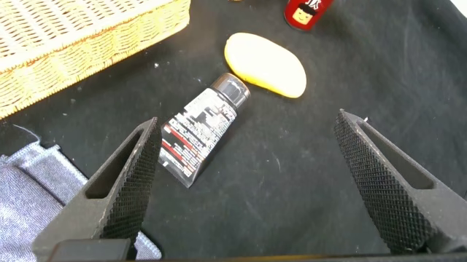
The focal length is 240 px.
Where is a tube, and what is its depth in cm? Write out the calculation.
Position in the image: (193, 130)
Edges: (168, 169), (230, 74)
Apparent size = √((230 - 168)² + (169 - 74)²) = 113 px
Real size ≈ 13.0 cm
Distance from the camera = focal length · real size / apparent size = 240 · 13.0 / 113 = 27.6 cm
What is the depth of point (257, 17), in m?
0.376
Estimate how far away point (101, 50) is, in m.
0.256
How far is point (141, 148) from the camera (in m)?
0.095
